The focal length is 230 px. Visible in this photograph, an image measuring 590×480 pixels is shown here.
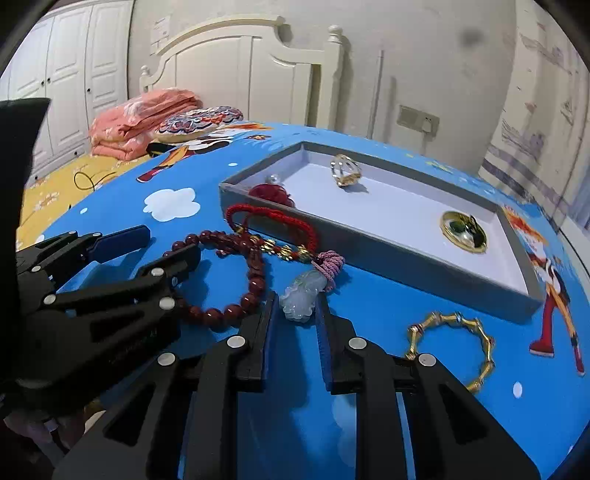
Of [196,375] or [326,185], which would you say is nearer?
[196,375]

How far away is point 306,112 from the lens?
35.04 inches

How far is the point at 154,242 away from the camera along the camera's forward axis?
167 millimetres

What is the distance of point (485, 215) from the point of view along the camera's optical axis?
0.224 m

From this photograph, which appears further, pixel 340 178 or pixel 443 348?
pixel 340 178

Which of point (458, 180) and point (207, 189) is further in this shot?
point (458, 180)

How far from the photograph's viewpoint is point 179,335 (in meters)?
0.086

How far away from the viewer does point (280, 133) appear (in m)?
0.423

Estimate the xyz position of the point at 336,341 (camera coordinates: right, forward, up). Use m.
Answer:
(0.015, 0.081, -0.037)

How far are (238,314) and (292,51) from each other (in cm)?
106.8

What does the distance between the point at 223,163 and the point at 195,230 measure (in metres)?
0.161

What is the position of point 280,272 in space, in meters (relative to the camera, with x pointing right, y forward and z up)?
(-0.011, 0.154, -0.019)

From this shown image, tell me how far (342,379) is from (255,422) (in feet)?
0.177

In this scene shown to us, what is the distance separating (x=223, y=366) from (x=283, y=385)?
49 mm

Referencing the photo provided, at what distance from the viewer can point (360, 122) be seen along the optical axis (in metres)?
0.856

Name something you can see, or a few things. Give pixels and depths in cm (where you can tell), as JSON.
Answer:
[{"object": "gold oval brooch", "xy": [464, 232], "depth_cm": 19.0}, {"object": "gold bangle", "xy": [454, 347]}, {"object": "gold ring", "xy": [346, 171]}, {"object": "pale jade pendant", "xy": [304, 294], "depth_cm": 12.5}]

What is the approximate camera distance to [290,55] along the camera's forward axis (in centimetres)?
74.6

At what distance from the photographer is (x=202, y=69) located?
937mm
